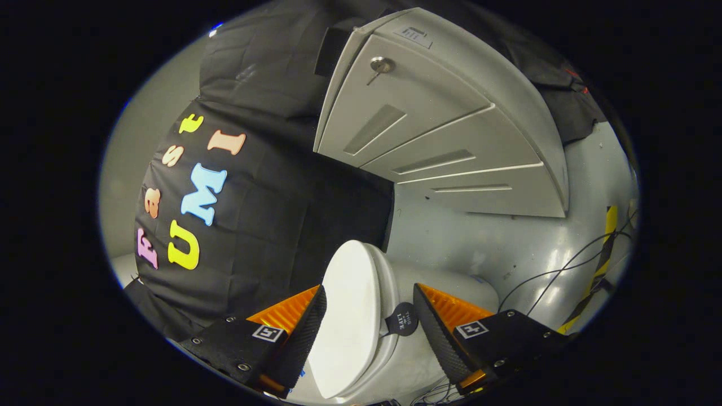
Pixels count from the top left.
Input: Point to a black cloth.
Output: x=271, y=225
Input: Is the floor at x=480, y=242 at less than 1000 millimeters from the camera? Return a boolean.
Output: true
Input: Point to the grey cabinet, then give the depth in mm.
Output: x=428, y=129, 199 millimeters
